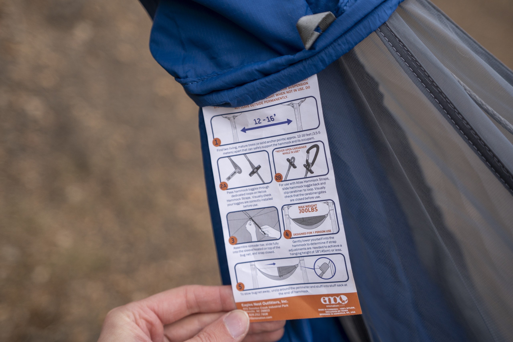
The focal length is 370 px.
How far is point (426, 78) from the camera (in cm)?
18.6
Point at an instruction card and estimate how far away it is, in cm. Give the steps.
Position in the image: (281, 206)
Opposite edges: (263, 100), (301, 317)
Span in the image = sqrt((301 - 263)**2 + (317 - 100)**2) = 220 px
Real span ~ 12.5 cm
Distance = focal length * real span / span in the image = 370 * 12.5 / 220 = 21.0 cm
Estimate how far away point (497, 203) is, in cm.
17.9
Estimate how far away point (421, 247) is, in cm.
19.7
